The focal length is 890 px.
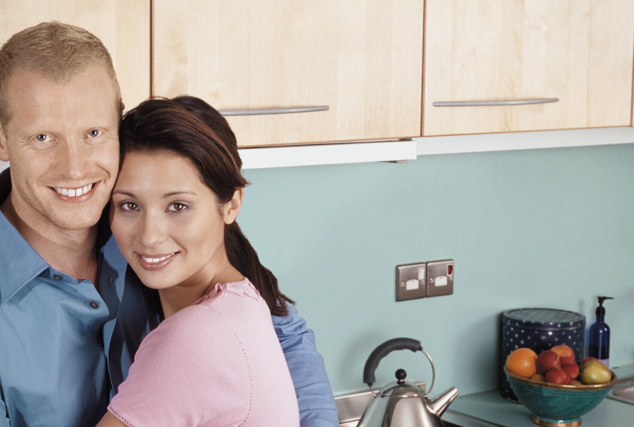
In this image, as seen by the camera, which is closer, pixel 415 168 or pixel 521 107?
pixel 521 107

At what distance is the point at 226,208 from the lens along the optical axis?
1.37m

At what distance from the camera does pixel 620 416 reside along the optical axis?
2322 mm

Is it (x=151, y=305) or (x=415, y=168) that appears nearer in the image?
(x=151, y=305)

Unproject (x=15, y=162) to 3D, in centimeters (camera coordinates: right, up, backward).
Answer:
(-41, 7, -121)

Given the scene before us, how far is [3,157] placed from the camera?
1220 millimetres

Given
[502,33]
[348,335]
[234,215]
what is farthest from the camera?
[348,335]

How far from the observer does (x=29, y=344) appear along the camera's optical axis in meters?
1.22

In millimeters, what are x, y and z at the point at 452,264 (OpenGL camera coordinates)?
(374, -141, -2457)

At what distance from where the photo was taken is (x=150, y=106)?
130cm

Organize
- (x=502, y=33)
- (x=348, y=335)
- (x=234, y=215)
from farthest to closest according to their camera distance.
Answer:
1. (x=348, y=335)
2. (x=502, y=33)
3. (x=234, y=215)

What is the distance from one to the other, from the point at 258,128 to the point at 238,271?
0.87ft

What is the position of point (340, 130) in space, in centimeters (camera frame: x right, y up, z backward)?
(4, 16, -170)

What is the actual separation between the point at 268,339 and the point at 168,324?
152 millimetres

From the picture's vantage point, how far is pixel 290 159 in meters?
1.64

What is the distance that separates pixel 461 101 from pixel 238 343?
2.86 ft

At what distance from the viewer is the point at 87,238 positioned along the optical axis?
1366 millimetres

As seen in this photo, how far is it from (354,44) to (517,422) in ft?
3.70

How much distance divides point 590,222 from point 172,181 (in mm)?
1809

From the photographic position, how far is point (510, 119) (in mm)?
1931

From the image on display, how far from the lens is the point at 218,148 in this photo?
1305mm

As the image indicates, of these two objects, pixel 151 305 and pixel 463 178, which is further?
pixel 463 178

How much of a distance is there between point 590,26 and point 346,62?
677 millimetres
